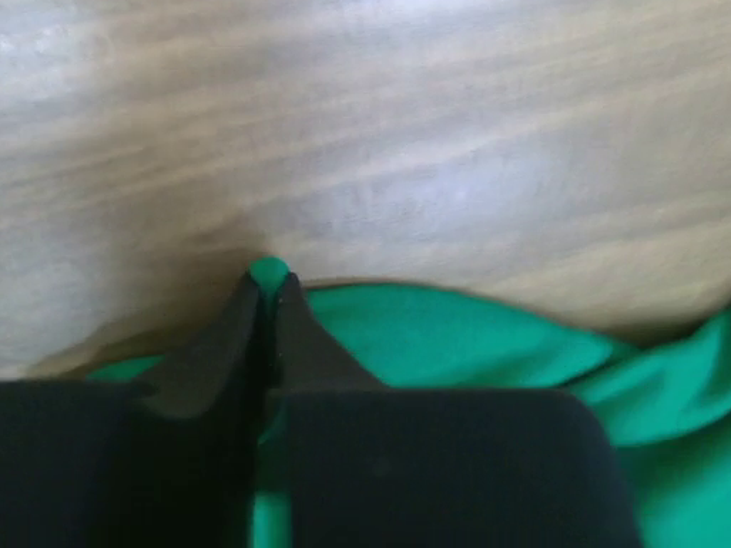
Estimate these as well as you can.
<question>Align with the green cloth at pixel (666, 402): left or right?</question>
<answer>right</answer>
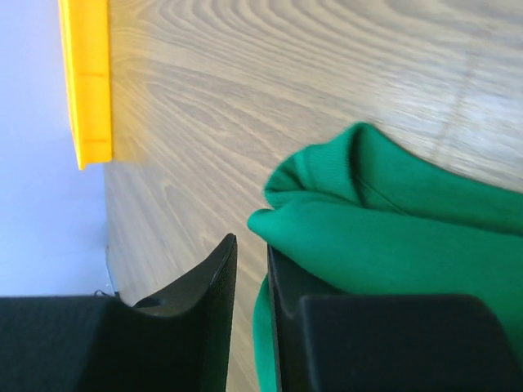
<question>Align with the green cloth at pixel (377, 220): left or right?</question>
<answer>right</answer>
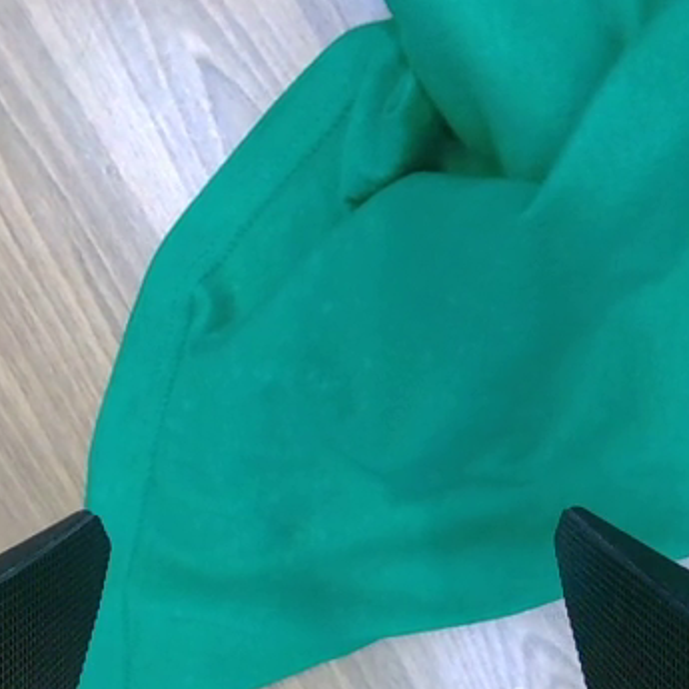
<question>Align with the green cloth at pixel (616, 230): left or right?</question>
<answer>right</answer>
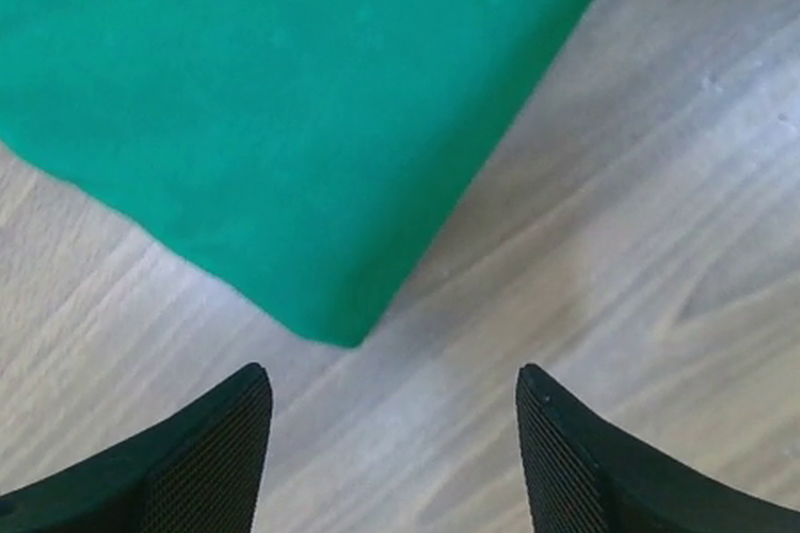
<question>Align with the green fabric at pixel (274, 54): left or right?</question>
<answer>left</answer>
